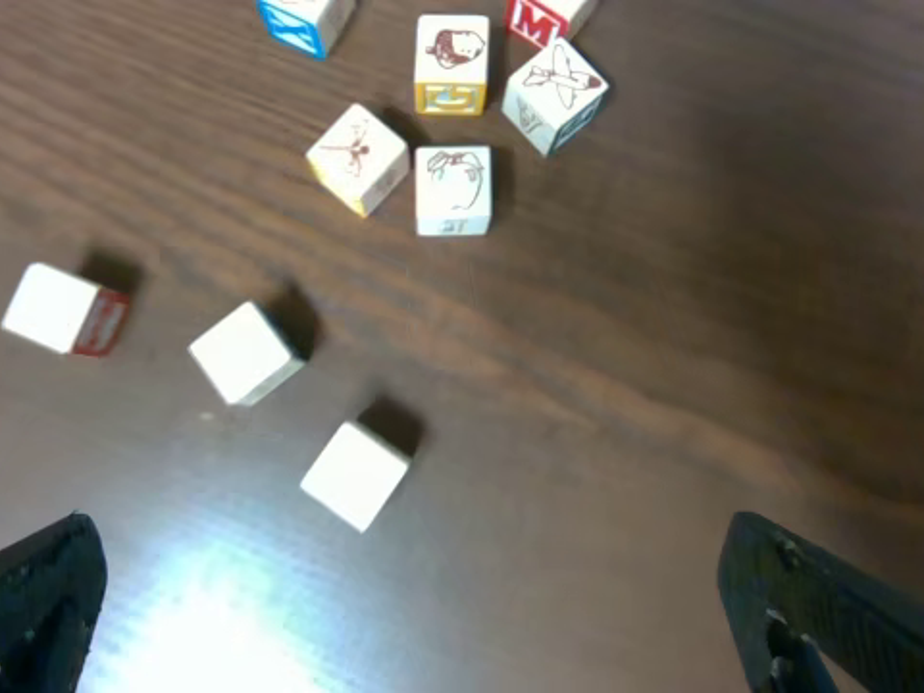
Knock the airplane block at (557, 87) into the pale cube at (241, 353): which way does the pale cube at (241, 353) go on camera, left or right?
left

If someone crossed the pale cube at (241, 353) over to the gripper's opposite side, would it move right or left as seen by the camera?
right

